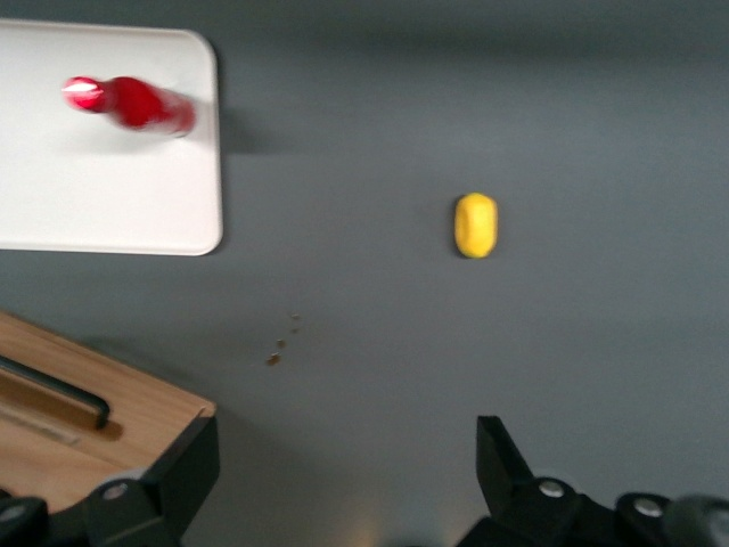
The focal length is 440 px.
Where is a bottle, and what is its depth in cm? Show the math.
Location: (142, 107)
Edges: (120, 126), (137, 79)
Apparent span = √((137 - 120)² + (126 - 79)²) = 50 px
True span ≈ 4.6 cm
Distance = focal length · true span / apparent span = 440 · 4.6 / 50 = 40.5 cm
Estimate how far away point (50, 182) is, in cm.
54.9
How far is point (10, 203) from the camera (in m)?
0.554
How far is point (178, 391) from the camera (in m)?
0.619
